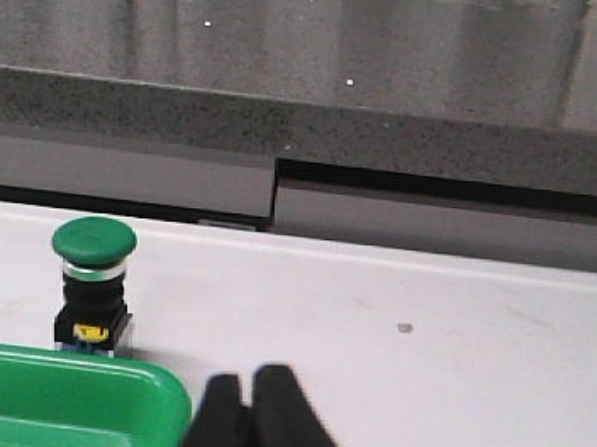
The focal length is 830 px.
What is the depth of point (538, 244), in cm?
54.4
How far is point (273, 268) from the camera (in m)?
0.516
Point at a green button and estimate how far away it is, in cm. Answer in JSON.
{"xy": [90, 241], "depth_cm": 37.7}
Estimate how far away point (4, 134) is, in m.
0.549
